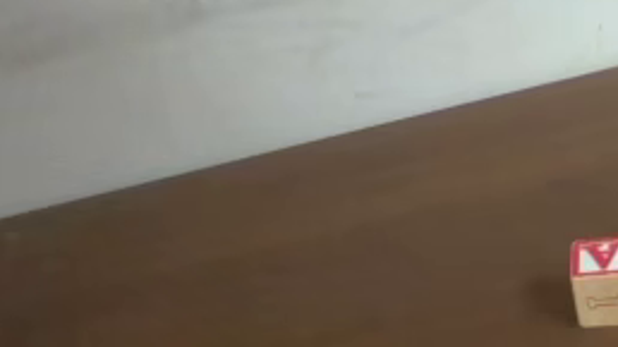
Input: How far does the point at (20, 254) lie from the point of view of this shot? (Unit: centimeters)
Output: 62.3 cm or so.
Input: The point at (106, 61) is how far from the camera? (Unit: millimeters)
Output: Depth: 635 mm.
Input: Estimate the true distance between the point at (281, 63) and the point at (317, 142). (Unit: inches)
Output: Estimated: 2.7 in.
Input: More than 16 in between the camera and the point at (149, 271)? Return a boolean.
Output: true
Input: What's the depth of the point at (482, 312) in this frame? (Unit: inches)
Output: The camera is 15.2 in from the point at (482, 312).
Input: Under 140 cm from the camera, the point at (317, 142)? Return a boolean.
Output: true
